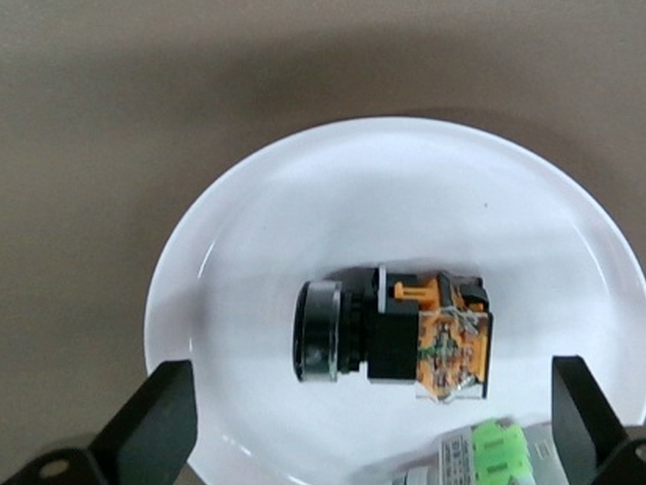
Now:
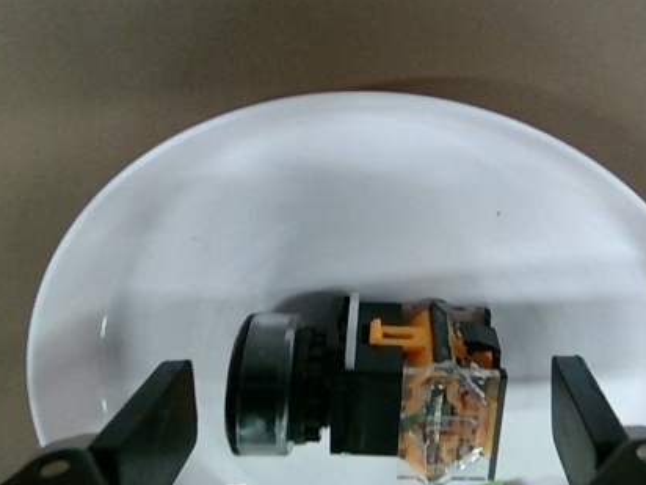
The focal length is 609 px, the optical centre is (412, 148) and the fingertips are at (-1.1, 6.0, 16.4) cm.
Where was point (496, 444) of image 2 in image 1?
[487, 370]
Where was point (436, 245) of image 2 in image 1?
[441, 228]
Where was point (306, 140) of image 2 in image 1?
[345, 154]
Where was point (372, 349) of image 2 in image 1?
[397, 301]
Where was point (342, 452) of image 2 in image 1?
[377, 378]
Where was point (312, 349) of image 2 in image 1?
[353, 303]
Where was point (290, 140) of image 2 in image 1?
[334, 154]
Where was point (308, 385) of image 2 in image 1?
[351, 328]
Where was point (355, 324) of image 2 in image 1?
[383, 285]
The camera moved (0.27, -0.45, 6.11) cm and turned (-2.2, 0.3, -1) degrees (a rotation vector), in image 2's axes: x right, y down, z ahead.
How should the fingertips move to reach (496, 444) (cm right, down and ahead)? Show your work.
Match in image 1: (487, 370)
Lens distortion: small
With the camera's turn undone = (487, 370) rotated by (2.2, -0.3, 1) degrees = (479, 345)
Disparity in y = 345 - 444 = -99 px
Pixels from centre = 345 - 148 = 197 px
Depth = (focal length * move down - pixels from centre * move ahead) / disparity = (609 * (-0.45) - 197 * 6.11) / (-99) = (-274.05 - 1203.67) / (-99) = -1477.72 / (-99) = 14.9 cm
Right of the camera = (x - centre x) * depth / focal length = (496 - 412) * 14.9 / 609 = 2.1 cm
Down from the camera = (y - centre y) * depth / focal length = (444 - 148) * 14.9 / 609 = 7.2 cm
Offset = (right, down, depth) - fingertips = (2.1, 7.2, 14.9) - (-1.1, 6.0, 16.4) = (3.2, 1.2, -1.5) cm
Between the fingers? maybe
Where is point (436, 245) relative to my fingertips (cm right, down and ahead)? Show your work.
Match in image 1: (441, 228)
Lens distortion: small
With the camera's turn undone = (441, 228) rotated by (2.2, -0.3, 1) degrees = (436, 205)
Disparity in y = 205 - 245 = -40 px
Pixels from centre = 205 - 148 = 57 px
Depth = (focal length * move down - pixels from centre * move ahead) / disparity = (609 * (-0.45) - 57 * 6.11) / (-40) = (-274.05 - 348.27) / (-40) = -622.32 / (-40) = 15.6 cm
Right of the camera = (x - centre x) * depth / focal length = (436 - 412) * 15.6 / 609 = 0.6 cm
Down from the camera = (y - centre y) * depth / focal length = (245 - 148) * 15.6 / 609 = 2.5 cm
Offset = (right, down, depth) - fingertips = (0.6, 2.5, 15.6) - (-1.1, 6.0, 16.4) = (1.7, -3.5, -0.8) cm
Between the fingers? no
